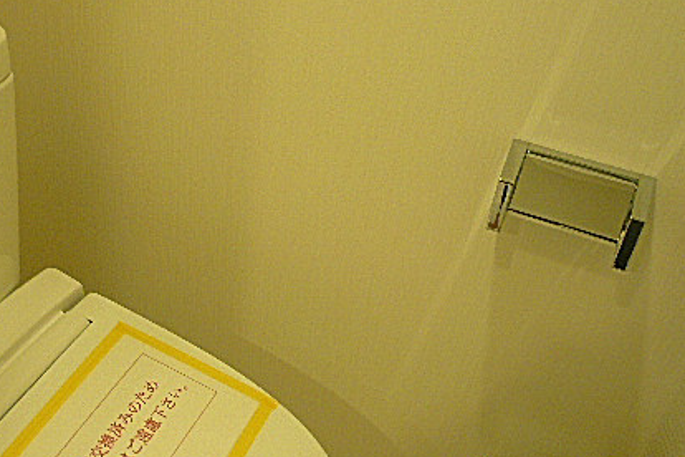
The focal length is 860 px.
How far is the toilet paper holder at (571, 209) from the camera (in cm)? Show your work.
Edge pixels: (497, 178), (647, 225)
Real size ≈ 17.8 cm
Size in pixels = √((647 - 497)² + (225 - 178)²) = 157 px
Depth = focal length · real size / size in pixels = 860 · 17.8 / 157 = 97.5 cm
